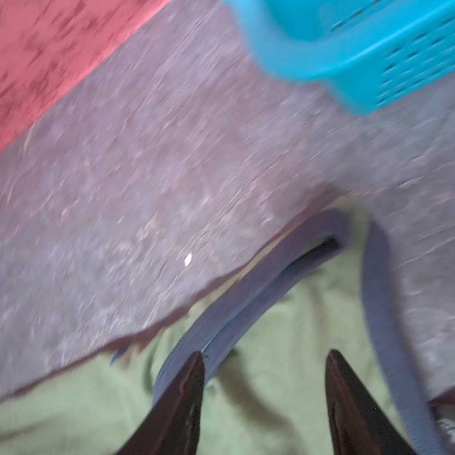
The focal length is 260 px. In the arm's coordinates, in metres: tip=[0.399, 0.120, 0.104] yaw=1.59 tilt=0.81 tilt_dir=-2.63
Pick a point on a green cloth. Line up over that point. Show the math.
Green cloth: pixel (84, 409)
Where the gripper would land: (317, 327)
Gap right in the image: about -0.223 m
Gap up in the image: about -0.081 m
Image right, in the arm's axes = (cos(yaw), sin(yaw)) = (cos(1.59), sin(1.59)) = (-0.019, 1.000)
Image up, in the arm's axes = (-sin(yaw), cos(yaw)) = (-1.000, -0.019)
Move = gap right * image right + gap up * image up = -0.223 * (-0.019, 1.000) + (-0.081) * (-1.000, -0.019) = (0.085, -0.221) m
Target = tip + move = (0.399, 0.120) + (0.085, -0.221) = (0.484, -0.101) m
Length of the move = sqrt(0.085^2 + (-0.221)^2) = 0.237 m
Lined up before moving (within 0.02 m)? 0.237 >= 0.02, so no
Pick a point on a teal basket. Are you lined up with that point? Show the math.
Teal basket: pixel (377, 44)
Where the gripper would land: (317, 327)
Gap right in the image: about 0.049 m
Gap up in the image: about 0.097 m
Image right, in the arm's axes = (cos(yaw), sin(yaw)) = (cos(1.59), sin(1.59)) = (-0.019, 1.000)
Image up, in the arm's axes = (-sin(yaw), cos(yaw)) = (-1.000, -0.019)
Move = gap right * image right + gap up * image up = 0.049 * (-0.019, 1.000) + 0.097 * (-1.000, -0.019) = (-0.098, 0.047) m
Target = tip + move = (0.399, 0.120) + (-0.098, 0.047) = (0.301, 0.167) m
Length of the move = sqrt((-0.098)^2 + 0.047^2) = 0.109 m
Lined up (within 0.02 m)? 0.109 >= 0.02, so no
